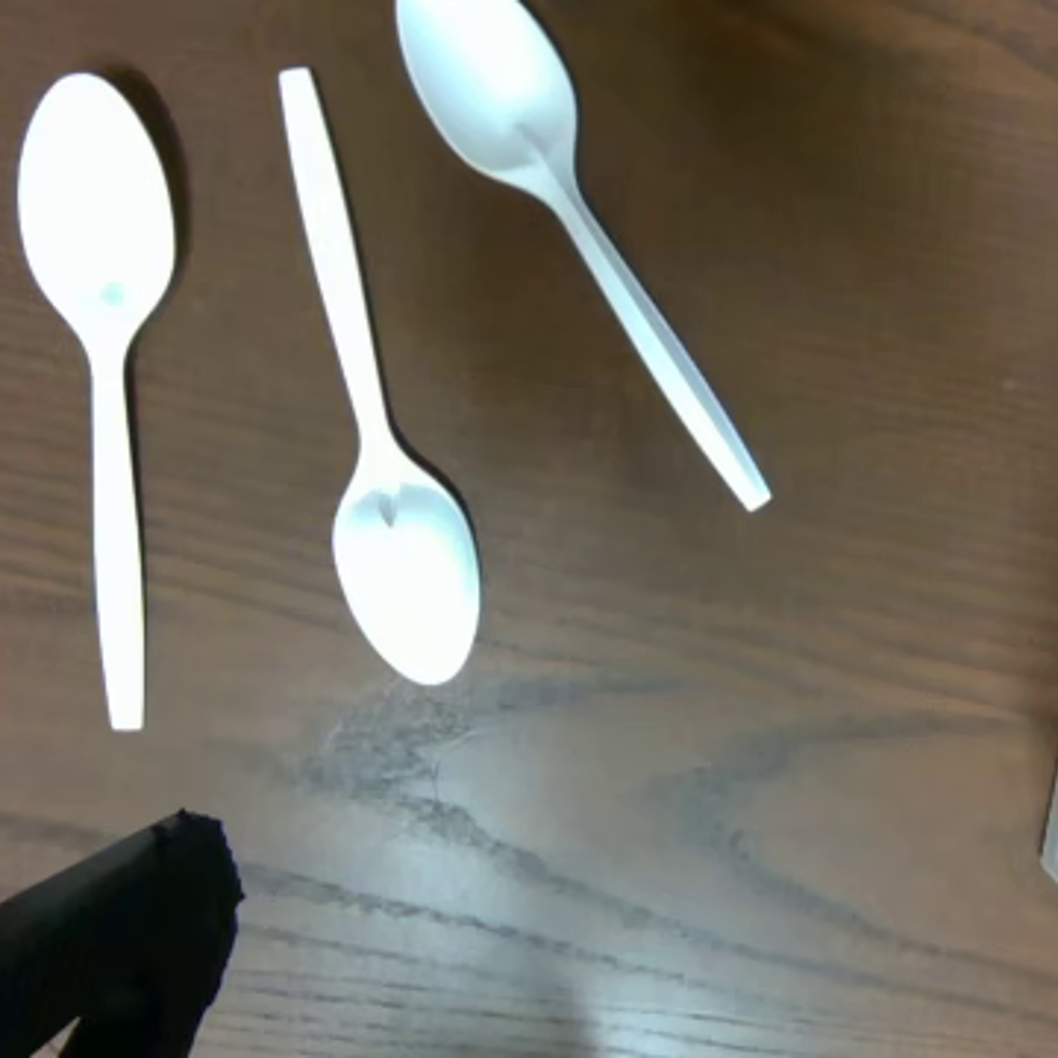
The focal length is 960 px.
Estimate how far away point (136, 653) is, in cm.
25.7
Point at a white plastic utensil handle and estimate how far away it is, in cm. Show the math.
Pixel: (119, 524)
Opposite edges: (113, 350), (122, 729)
Span in the image = sqrt((122 - 113)^2 + (729 - 350)^2) = 379 px
True span ≈ 10.2 cm
Distance from the camera = focal length * true span / span in the image = 960 * 10.2 / 379 = 25.8 cm
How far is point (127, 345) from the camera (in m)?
0.250
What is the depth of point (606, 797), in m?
0.274
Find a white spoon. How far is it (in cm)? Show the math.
Pixel: (401, 530)
Opposite edges: (285, 71), (438, 684)
Span in the image = sqrt((438 - 285)^2 + (684 - 71)^2) = 632 px
True span ≈ 16.9 cm
Distance from the camera = focal length * true span / span in the image = 960 * 16.9 / 632 = 25.7 cm
